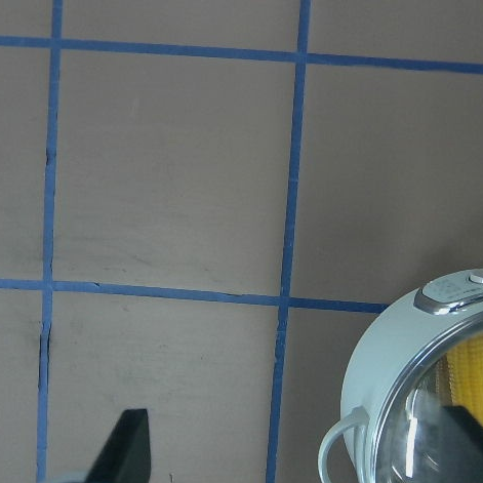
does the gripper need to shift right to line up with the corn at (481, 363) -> yes
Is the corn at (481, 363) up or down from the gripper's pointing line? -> down
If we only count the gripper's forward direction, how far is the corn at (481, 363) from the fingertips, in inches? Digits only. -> 8.3
